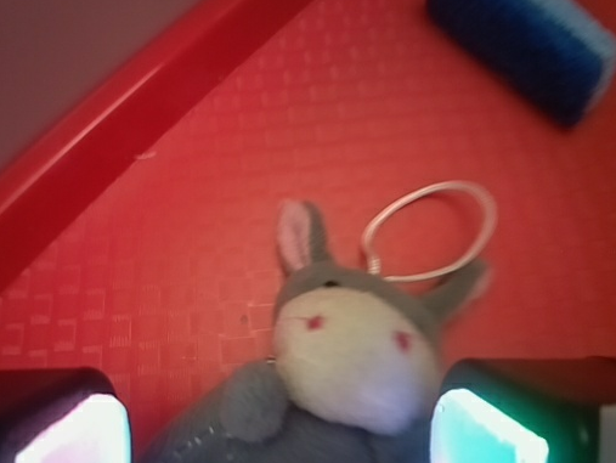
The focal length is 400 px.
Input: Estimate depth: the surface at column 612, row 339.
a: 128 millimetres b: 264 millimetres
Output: a
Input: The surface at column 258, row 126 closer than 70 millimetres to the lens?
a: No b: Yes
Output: a
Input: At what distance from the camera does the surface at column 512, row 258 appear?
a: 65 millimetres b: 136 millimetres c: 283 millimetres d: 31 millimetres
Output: b
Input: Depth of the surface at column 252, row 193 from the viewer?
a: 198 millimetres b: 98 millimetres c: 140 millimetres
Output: c
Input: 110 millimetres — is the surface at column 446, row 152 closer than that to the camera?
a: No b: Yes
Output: a
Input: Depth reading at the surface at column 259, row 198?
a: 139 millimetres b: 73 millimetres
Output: a
